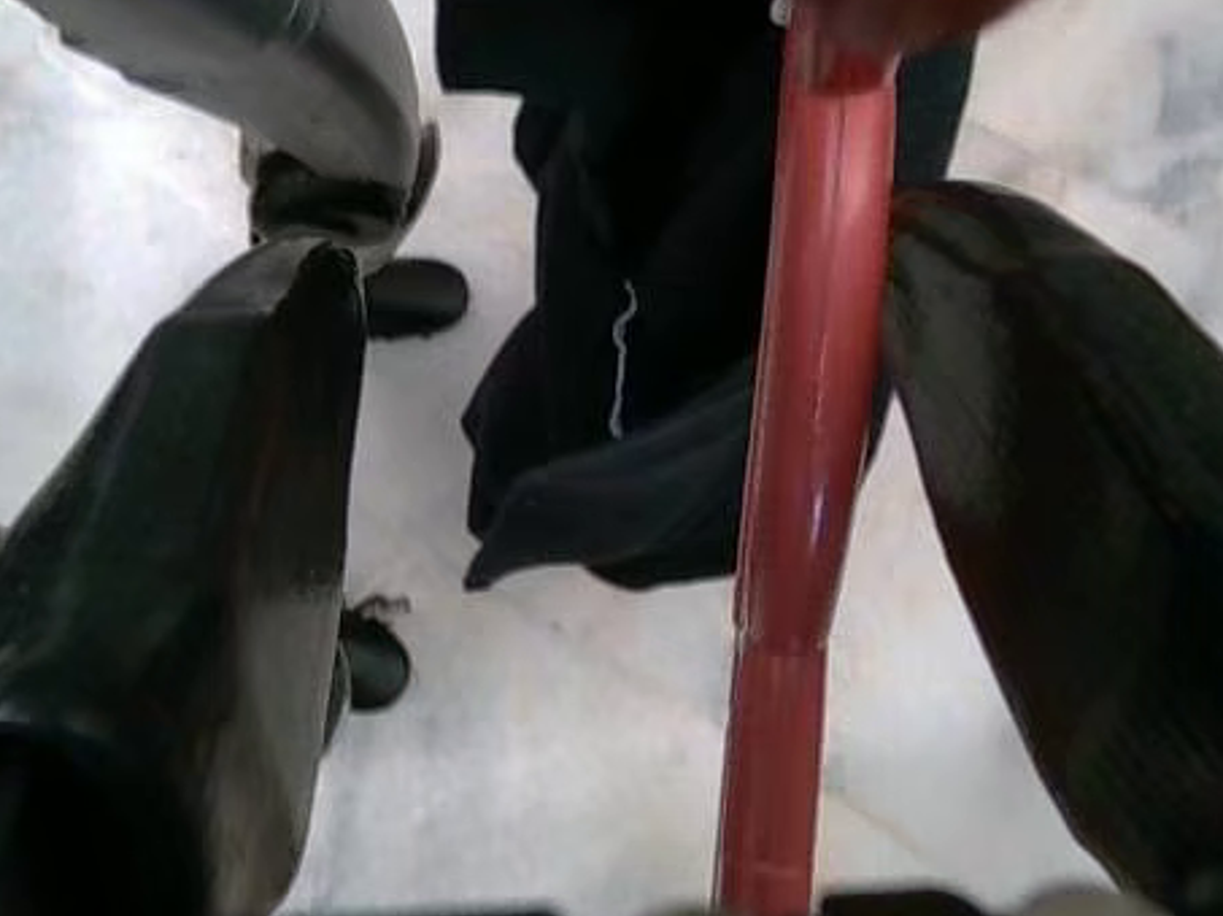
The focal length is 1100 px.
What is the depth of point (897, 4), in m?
0.074
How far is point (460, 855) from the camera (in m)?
0.775
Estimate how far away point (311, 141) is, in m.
0.460
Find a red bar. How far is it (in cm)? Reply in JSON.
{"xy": [832, 131], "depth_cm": 8.8}
